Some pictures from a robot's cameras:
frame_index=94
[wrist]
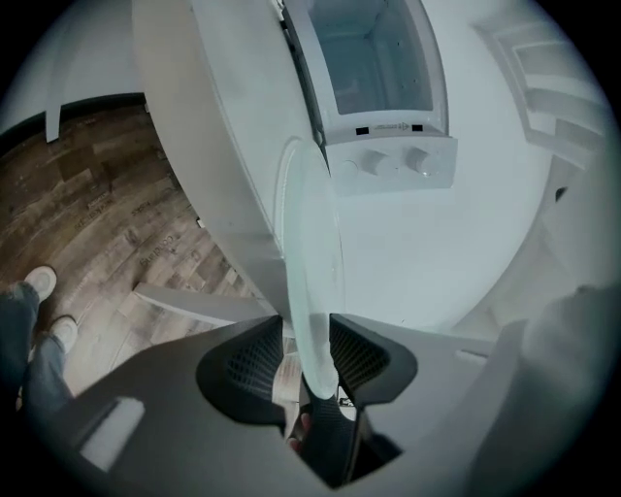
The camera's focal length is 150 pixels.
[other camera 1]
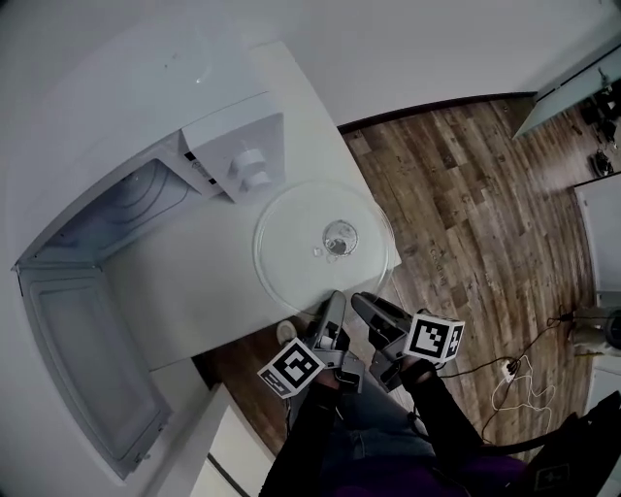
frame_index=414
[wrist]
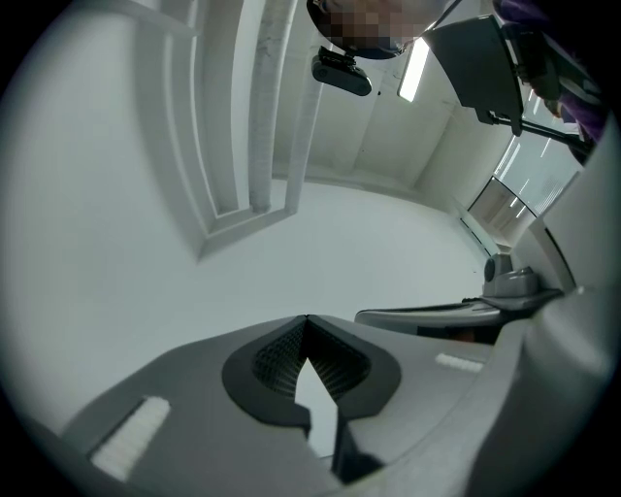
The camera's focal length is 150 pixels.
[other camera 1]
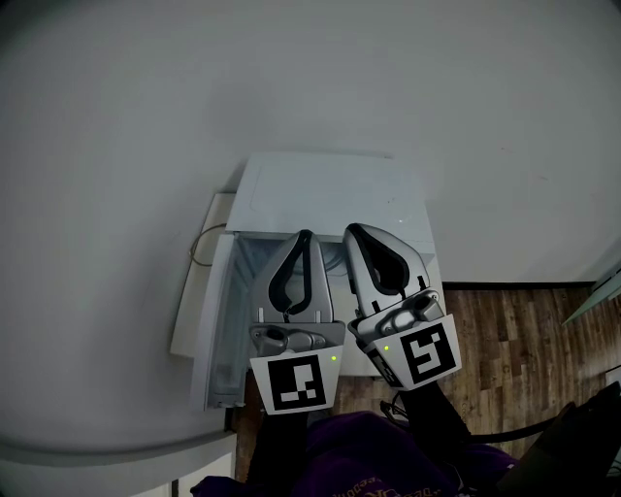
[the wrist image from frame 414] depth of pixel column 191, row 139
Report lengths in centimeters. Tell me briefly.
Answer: It's about 44.3 cm away.
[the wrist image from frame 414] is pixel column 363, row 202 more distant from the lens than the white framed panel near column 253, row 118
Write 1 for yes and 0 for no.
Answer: 1
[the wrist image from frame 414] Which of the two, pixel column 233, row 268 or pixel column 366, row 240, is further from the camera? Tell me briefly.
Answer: Pixel column 366, row 240 is further away.
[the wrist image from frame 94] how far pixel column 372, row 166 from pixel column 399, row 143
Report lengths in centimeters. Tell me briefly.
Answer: That's roughly 5.9 cm.
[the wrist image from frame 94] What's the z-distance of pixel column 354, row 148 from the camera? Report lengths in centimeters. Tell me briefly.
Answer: It's roughly 20.4 cm from the lens.
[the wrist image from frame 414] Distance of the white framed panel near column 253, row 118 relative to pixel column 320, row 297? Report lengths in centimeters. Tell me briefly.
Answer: My estimate is 88.6 cm.
